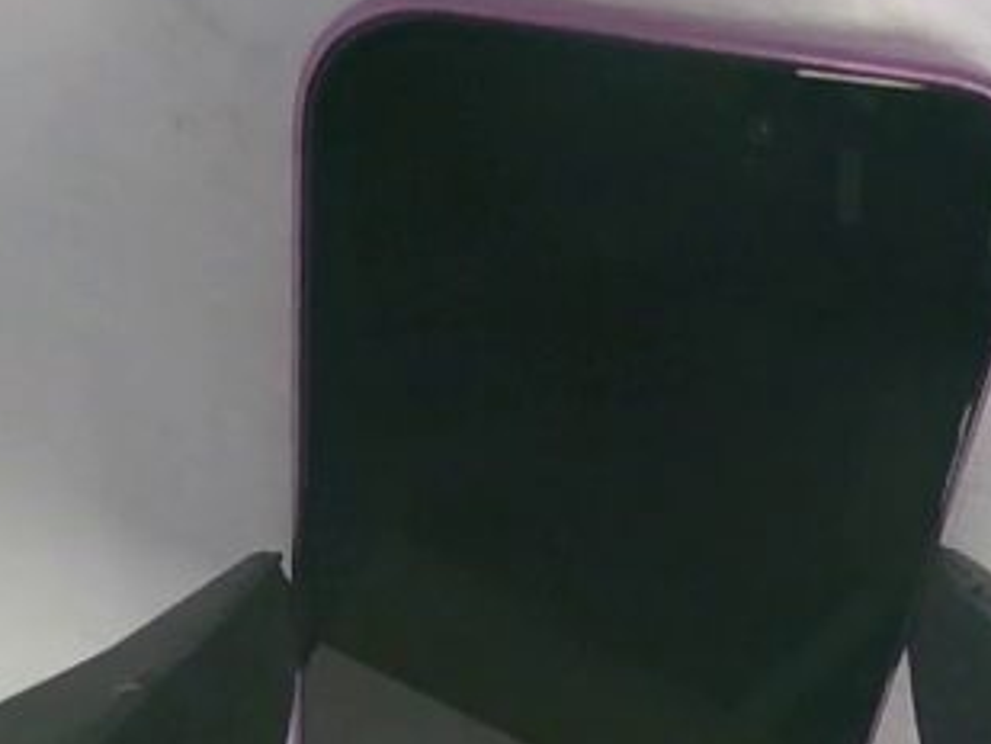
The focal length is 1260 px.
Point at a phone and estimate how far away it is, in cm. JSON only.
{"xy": [659, 290], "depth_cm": 12.3}
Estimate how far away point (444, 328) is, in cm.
12.6
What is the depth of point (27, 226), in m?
0.136
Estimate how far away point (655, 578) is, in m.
0.141
